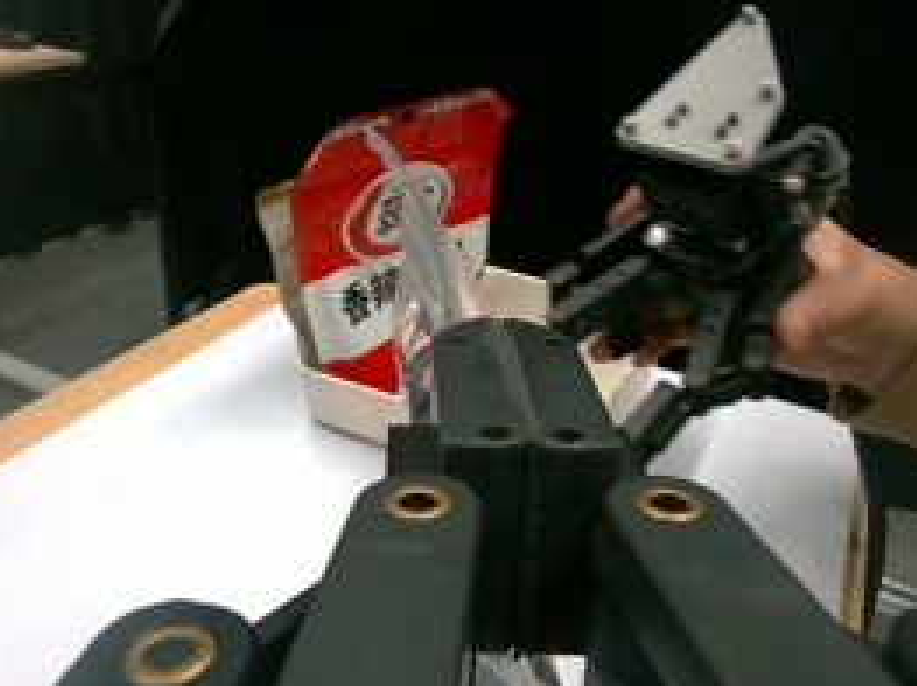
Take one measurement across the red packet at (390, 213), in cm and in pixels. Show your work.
Actual span ~ 17.8 cm
Edge pixels: (363, 383), (408, 107)
Span in the image = sqrt((408 - 363)**2 + (383 - 107)**2) = 280 px
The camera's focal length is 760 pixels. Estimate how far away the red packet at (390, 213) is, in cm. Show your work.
Distance from the camera = focal length * actual span / span in the image = 760 * 17.8 / 280 = 48.3 cm
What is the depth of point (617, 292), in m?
0.325
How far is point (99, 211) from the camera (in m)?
2.502
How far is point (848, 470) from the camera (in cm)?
53.7
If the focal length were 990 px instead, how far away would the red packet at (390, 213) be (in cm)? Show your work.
Distance from the camera = focal length * actual span / span in the image = 990 * 17.8 / 280 = 62.9 cm
